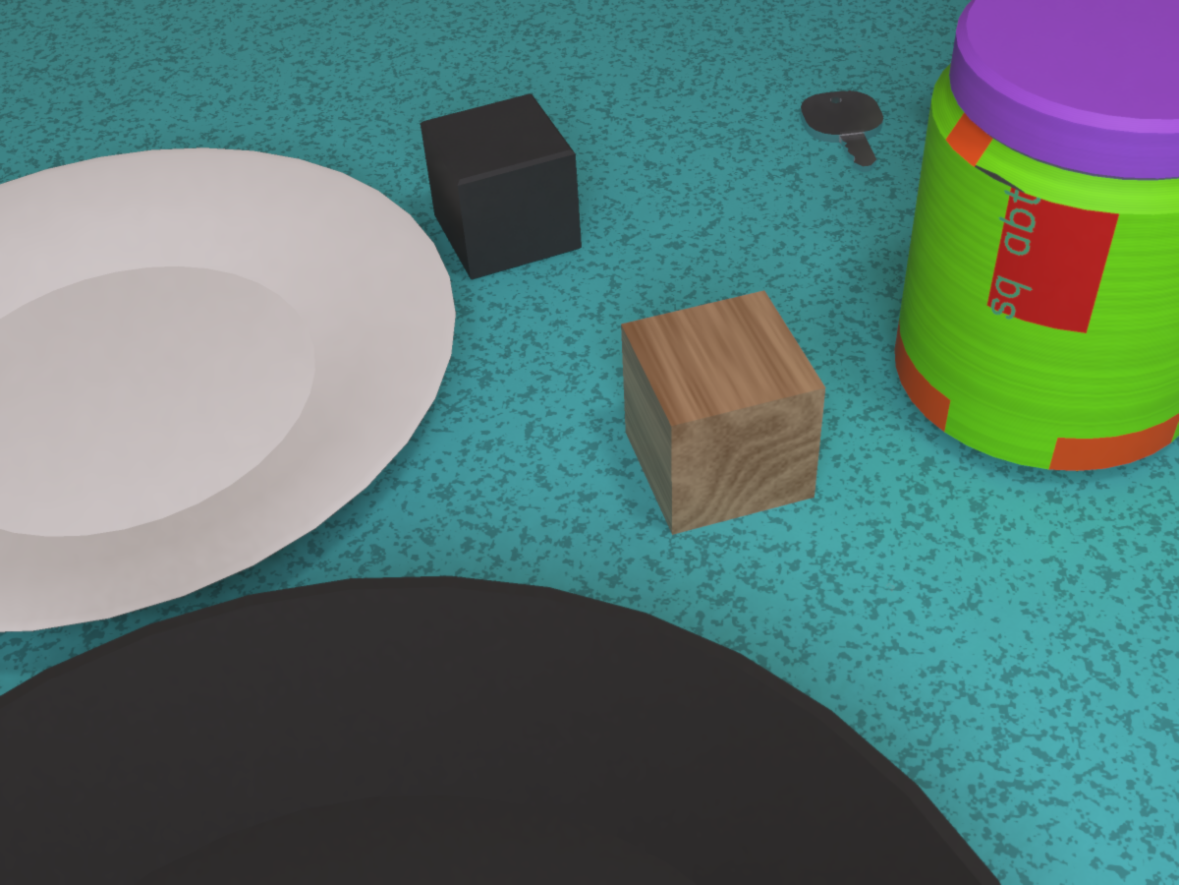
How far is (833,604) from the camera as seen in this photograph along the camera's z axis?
0.329m

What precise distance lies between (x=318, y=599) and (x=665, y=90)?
0.279m

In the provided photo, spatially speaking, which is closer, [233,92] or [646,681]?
[646,681]

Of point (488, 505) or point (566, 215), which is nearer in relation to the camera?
point (488, 505)

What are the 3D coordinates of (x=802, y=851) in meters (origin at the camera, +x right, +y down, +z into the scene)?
(0.040, 0.077, 0.259)

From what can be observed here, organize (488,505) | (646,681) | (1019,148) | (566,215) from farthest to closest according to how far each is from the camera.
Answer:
(566,215) > (488,505) > (1019,148) > (646,681)

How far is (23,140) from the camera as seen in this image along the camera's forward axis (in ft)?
1.616

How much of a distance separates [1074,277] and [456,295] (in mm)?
187

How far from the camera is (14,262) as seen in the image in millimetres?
425

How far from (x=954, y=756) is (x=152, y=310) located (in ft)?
0.869

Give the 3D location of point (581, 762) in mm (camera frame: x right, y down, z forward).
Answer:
(-2, 66, 284)

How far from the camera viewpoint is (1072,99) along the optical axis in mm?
287

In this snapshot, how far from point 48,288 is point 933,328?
0.876 feet

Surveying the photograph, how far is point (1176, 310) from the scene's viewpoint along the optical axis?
0.312m

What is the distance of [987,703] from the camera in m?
0.307

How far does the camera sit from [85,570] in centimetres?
33.2

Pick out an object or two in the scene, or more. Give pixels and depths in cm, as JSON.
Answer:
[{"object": "block", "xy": [502, 185], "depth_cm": 40.3}]

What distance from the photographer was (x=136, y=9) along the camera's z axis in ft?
1.831
